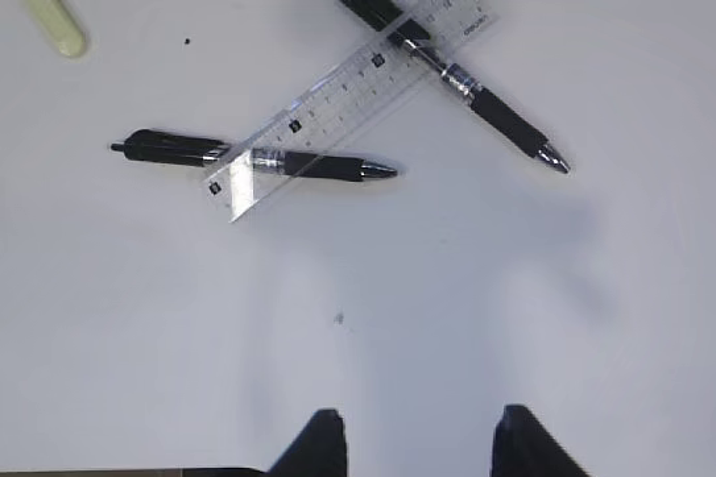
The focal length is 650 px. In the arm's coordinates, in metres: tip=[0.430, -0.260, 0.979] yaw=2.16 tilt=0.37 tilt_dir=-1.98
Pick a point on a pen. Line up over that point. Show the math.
Pen: pixel (410, 36)
Going straight down, the gripper lands at: (487, 298)
Error right in the image ~ -0.036 m
Error up in the image ~ 0.120 m
Image right, in the arm's axes = (cos(yaw), sin(yaw)) = (cos(2.16), sin(2.16)) = (-0.556, 0.831)
Image up, in the arm's axes = (-sin(yaw), cos(yaw)) = (-0.831, -0.556)
Move = error right * image right + error up * image up = -0.036 * (-0.556, 0.831) + 0.120 * (-0.831, -0.556) = (-0.080, -0.097) m
Goal = tip + move = (0.430, -0.260) + (-0.080, -0.097) = (0.350, -0.357) m
Distance to move = sqrt((-0.080)**2 + (-0.097)**2) = 0.126 m
Already lined up (within 0.02 m)? 0.126 >= 0.02, so no
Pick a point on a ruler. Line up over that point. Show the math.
Ruler: pixel (334, 111)
Going straight down, the gripper lands at: (487, 298)
Error right in the image ~ -0.073 m
Error up in the image ~ 0.087 m
Image right, in the arm's axes = (cos(yaw), sin(yaw)) = (cos(2.16), sin(2.16)) = (-0.556, 0.831)
Image up, in the arm's axes = (-sin(yaw), cos(yaw)) = (-0.831, -0.556)
Move = error right * image right + error up * image up = -0.073 * (-0.556, 0.831) + 0.087 * (-0.831, -0.556) = (-0.032, -0.109) m
Goal = tip + move = (0.430, -0.260) + (-0.032, -0.109) = (0.398, -0.369) m
Distance to move = sqrt((-0.032)**2 + (-0.109)**2) = 0.114 m
Already lined up (within 0.02 m)? 0.114 >= 0.02, so no
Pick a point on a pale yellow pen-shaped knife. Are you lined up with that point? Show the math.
Pale yellow pen-shaped knife: pixel (62, 36)
Going straight down, the gripper lands at: (487, 298)
Error right in the image ~ -0.218 m
Error up in the image ~ 0.129 m
Image right, in the arm's axes = (cos(yaw), sin(yaw)) = (cos(2.16), sin(2.16)) = (-0.556, 0.831)
Image up, in the arm's axes = (-sin(yaw), cos(yaw)) = (-0.831, -0.556)
Move = error right * image right + error up * image up = -0.218 * (-0.556, 0.831) + 0.129 * (-0.831, -0.556) = (0.014, -0.253) m
Goal = tip + move = (0.430, -0.260) + (0.014, -0.253) = (0.444, -0.513) m
Distance to move = sqrt(0.014**2 + (-0.253)**2) = 0.253 m
Lined up (within 0.02 m)? 0.253 >= 0.02, so no
